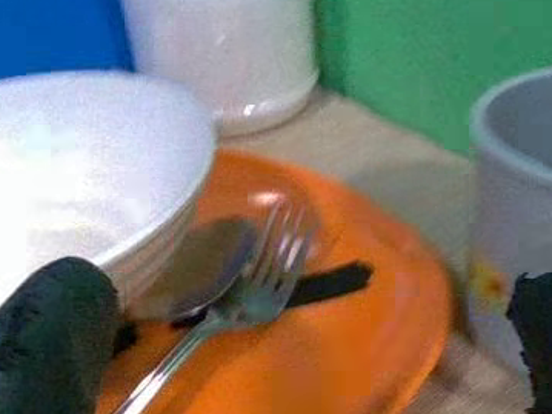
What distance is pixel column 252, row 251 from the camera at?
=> 25.9cm
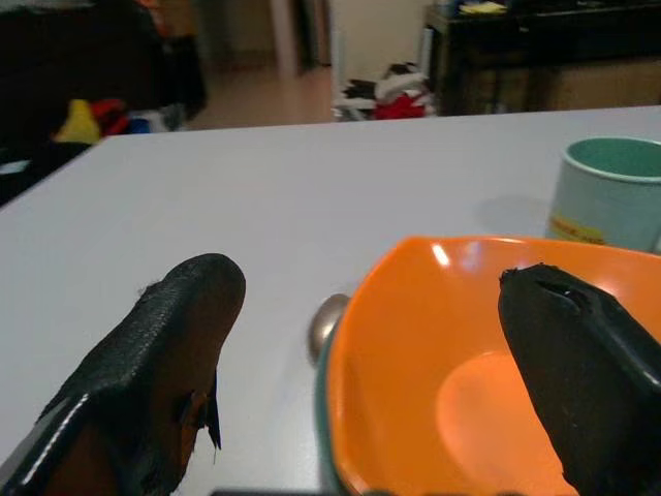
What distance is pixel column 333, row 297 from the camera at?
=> 30.6cm
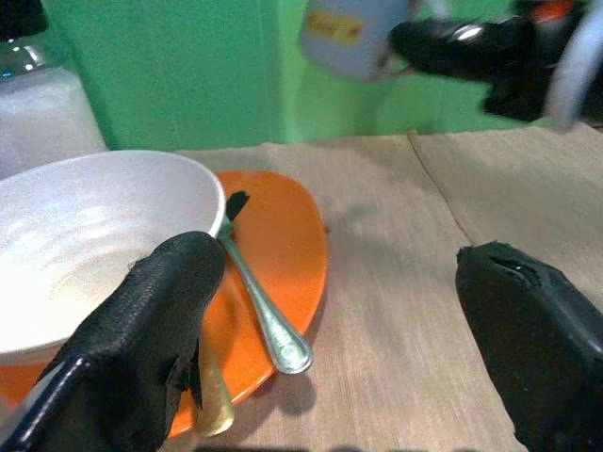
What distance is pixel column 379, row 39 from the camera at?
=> 19.8cm
